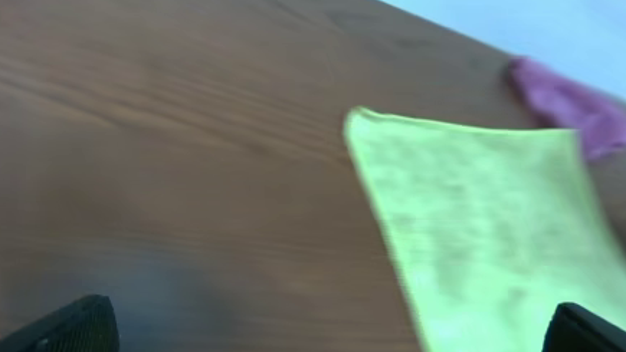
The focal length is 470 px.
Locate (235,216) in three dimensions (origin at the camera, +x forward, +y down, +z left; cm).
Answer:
(29.5, 2.5, 4.8)

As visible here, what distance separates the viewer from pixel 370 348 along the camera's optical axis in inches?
10.97

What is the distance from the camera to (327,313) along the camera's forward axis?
0.920 feet

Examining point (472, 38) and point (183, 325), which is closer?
point (183, 325)

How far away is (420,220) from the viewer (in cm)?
37.7

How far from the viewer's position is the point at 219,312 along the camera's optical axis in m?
0.251

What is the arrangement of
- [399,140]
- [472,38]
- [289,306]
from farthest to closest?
[472,38]
[399,140]
[289,306]

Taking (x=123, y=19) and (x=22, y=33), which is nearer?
(x=22, y=33)

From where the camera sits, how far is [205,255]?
0.881 feet

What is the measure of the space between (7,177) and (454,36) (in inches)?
24.69

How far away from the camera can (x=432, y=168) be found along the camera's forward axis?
17.10 inches

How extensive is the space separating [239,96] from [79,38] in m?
0.120

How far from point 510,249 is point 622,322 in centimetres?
12.7

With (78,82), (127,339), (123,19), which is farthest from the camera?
(123,19)

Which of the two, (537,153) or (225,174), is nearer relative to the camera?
(225,174)

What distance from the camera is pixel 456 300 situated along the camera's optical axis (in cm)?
33.6

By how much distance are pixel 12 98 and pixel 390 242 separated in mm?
261

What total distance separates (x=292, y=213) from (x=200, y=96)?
4.52 inches

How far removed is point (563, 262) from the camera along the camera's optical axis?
1.423ft

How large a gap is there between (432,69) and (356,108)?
19.2 centimetres

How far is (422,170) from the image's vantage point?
42.5 centimetres

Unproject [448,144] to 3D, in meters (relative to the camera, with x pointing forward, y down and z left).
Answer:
(0.477, -0.033, -0.140)

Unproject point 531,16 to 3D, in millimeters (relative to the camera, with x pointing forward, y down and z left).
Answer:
(779, -275, -376)
